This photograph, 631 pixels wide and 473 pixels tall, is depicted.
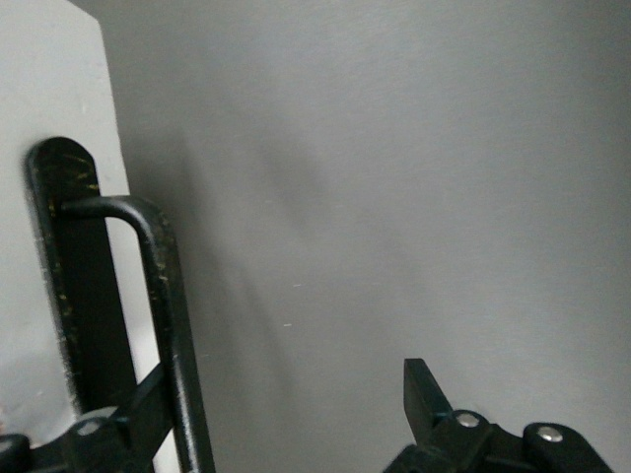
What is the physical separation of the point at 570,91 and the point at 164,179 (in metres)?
0.287

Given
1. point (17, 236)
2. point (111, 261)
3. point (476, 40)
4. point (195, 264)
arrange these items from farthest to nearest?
point (195, 264)
point (476, 40)
point (111, 261)
point (17, 236)

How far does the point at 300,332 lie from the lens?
29.4 cm

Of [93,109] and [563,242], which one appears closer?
[93,109]

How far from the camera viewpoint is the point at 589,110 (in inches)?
9.74

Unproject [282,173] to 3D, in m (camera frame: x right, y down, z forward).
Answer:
(-0.026, -0.048, 0.275)

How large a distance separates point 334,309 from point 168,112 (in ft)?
0.622

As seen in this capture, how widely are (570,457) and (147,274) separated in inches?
5.00

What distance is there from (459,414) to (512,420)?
22.6 centimetres

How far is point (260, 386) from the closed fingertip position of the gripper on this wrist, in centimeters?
15.5

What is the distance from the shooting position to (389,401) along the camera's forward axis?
296mm

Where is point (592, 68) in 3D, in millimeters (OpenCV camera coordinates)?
(176, -111, 243)

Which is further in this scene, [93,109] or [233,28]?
[233,28]

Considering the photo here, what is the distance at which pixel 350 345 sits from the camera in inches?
11.48

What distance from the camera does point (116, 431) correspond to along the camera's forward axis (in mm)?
105

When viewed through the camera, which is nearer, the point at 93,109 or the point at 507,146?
the point at 93,109

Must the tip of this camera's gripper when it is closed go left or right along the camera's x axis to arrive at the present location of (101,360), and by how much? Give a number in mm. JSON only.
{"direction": "left", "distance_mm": 72}

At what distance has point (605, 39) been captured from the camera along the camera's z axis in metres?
0.240

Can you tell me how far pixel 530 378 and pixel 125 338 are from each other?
0.904ft

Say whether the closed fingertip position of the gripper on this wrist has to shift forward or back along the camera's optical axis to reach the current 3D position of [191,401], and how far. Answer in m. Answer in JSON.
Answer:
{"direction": "back", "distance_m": 0.031}

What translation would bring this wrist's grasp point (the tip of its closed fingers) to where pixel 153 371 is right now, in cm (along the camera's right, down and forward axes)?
(-5.0, -1.4, -2.6)

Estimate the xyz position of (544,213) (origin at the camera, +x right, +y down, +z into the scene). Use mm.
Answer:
(156, -19, 261)

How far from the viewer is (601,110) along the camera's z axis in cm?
24.7

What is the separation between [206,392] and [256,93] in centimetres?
23.7

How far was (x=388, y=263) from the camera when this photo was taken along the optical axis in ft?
0.913

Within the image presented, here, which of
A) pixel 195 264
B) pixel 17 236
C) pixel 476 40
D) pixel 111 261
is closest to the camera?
pixel 17 236

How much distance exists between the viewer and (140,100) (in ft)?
0.907
